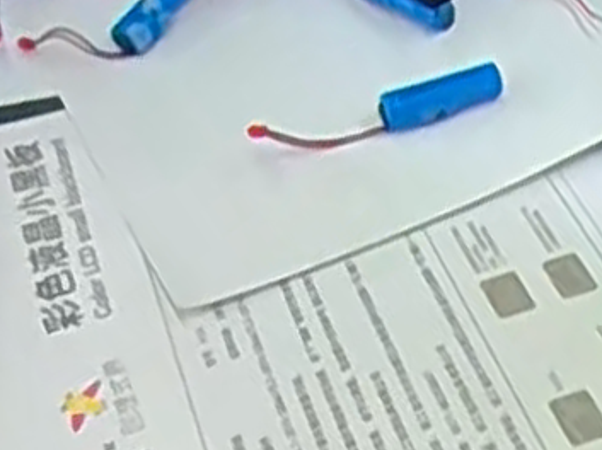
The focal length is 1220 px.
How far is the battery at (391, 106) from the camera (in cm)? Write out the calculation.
Opposite edges: (252, 140), (502, 75)
True size ~ 10.5 cm
Size in the image = sqrt((502 - 252)**2 + (140 - 75)**2) = 258 px
Distance = focal length * true size / size in the image = 1220 * 10.5 / 258 = 49.7 cm
